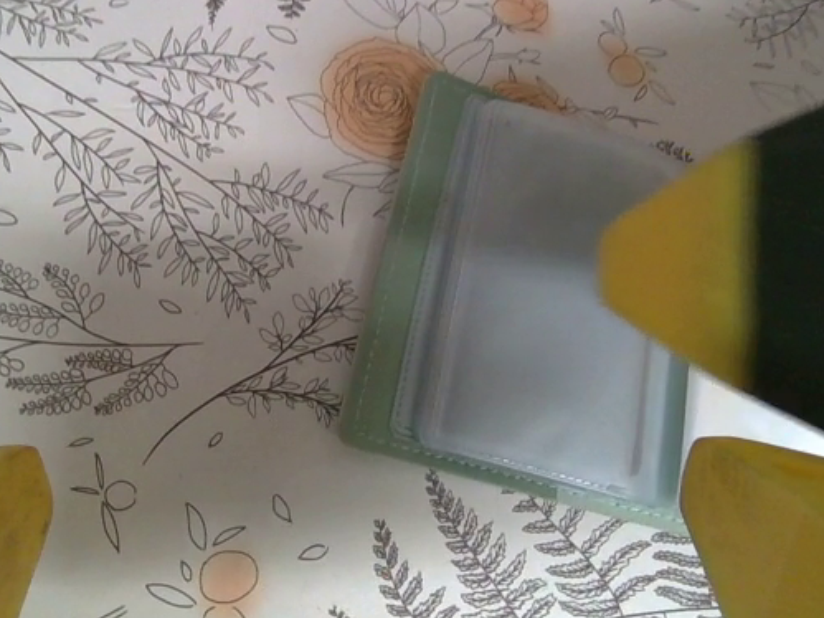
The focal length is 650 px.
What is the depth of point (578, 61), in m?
0.20
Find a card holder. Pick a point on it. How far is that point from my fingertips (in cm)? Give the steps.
Where the fingertips would meet: pixel (366, 471), depth ~ 9.4 cm
Card holder: pixel (530, 318), depth ~ 16.7 cm
Ahead = object depth - fingertip depth = 16.7 - 9.4 = 7.3 cm
Right of the fingertips ~ 4.4 cm
Down from the fingertips ~ -1.3 cm
Distance = sqrt(ahead**2 + right**2 + down**2) = sqrt(7.3**2 + 4.4**2 + (-1.3)**2) = 8.6 cm
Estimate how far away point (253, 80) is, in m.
0.18
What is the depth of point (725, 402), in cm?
17.2
